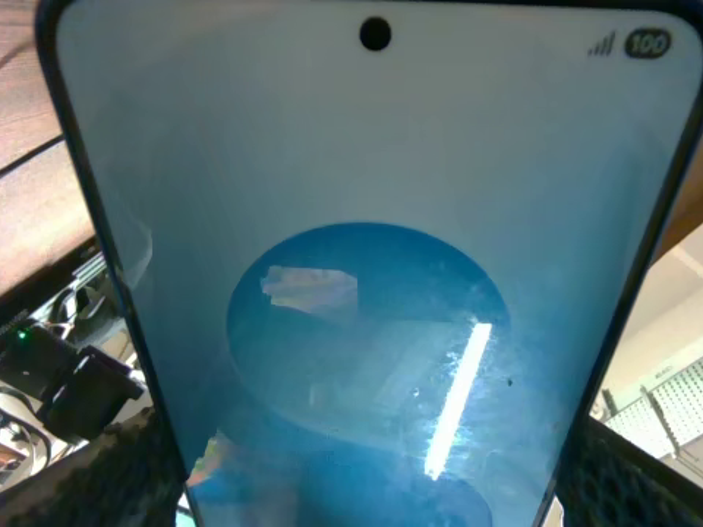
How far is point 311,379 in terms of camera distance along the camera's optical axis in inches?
3.21

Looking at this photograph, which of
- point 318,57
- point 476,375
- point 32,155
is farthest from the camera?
point 32,155

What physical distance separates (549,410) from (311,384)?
4.2 cm

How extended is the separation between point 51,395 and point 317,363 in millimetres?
538

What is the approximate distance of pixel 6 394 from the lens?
1.671ft

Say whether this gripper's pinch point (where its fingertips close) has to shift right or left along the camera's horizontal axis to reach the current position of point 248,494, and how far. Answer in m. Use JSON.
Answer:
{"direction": "left", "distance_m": 0.025}

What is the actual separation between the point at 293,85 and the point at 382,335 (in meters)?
0.040

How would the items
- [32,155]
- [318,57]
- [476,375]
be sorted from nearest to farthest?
[318,57] → [476,375] → [32,155]

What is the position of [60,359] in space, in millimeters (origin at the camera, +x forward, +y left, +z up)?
(513, 303, -100)

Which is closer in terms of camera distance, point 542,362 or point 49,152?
point 542,362

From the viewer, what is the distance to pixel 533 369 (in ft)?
0.252

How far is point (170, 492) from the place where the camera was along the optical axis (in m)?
0.089

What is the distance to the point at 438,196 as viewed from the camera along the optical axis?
6.5 cm

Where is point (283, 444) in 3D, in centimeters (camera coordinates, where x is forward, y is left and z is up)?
(8.9, 1.2, -3.3)

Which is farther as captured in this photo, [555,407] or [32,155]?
[32,155]

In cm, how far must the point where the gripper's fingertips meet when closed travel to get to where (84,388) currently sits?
51.0

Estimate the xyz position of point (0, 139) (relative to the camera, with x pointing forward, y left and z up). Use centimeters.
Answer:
(33.8, 23.9, 8.5)

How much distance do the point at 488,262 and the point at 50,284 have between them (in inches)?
23.78

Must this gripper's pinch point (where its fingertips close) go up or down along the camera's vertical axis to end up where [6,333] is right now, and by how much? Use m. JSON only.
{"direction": "down", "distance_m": 0.035}

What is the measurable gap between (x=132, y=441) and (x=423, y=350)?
4.8 cm

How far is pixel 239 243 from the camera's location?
0.231ft

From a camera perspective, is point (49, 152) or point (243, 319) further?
point (49, 152)

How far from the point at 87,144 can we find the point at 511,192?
58 millimetres

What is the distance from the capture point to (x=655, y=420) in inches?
75.81

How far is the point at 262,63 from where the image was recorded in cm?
5.9

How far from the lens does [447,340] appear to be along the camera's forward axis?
0.248ft

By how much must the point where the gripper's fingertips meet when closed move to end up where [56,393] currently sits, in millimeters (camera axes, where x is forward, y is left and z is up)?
(413, 309, -100)
